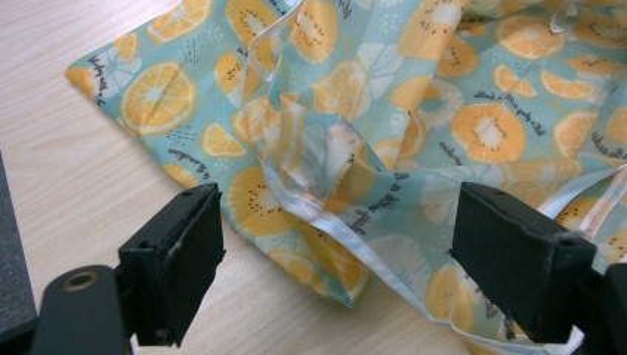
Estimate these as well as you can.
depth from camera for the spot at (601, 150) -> ~18 centimeters
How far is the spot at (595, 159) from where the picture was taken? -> ~18 centimeters
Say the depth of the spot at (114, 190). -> ~19 centimeters
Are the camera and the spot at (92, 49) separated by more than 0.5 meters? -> No
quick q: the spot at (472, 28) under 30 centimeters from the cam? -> Yes
